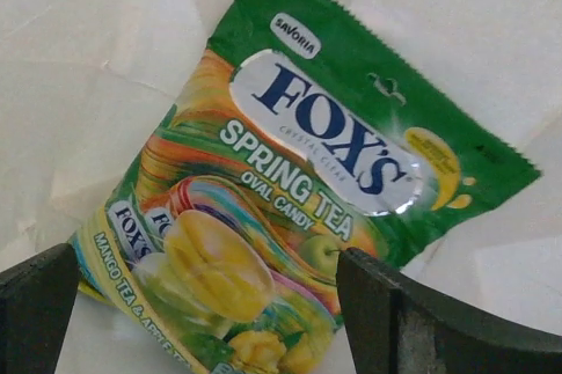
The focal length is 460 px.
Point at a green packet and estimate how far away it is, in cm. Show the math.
Pixel: (285, 192)
Endpoints: (182, 359), (402, 60)
Apparent size = √((402 - 182)² + (359 - 60)²) = 371 px
Actual size ≈ 15.3 cm
Depth = focal length · actual size / apparent size = 460 · 15.3 / 371 = 19.0 cm
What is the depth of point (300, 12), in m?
0.180
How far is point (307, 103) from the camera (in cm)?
18.7
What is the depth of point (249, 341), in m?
0.196
